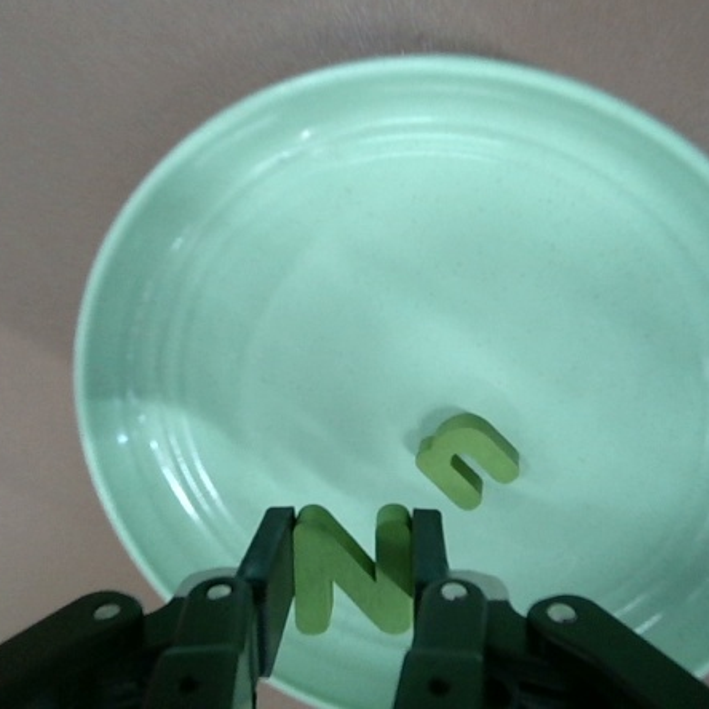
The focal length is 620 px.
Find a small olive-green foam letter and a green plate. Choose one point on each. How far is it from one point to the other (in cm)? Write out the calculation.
Small olive-green foam letter: pixel (465, 438), depth ≈ 17.6 cm
Green plate: pixel (396, 245), depth ≈ 16.7 cm
Gap in the image plane ≈ 5.7 cm
Depth gap = 17.6 - 16.7 = 0.9 cm
Total distance = √(gap in the image plane² + depth gap²) = √(5.7² + 0.9²) = 5.8 cm
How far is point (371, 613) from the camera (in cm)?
15.3
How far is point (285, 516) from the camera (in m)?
0.154
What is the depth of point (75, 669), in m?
0.098
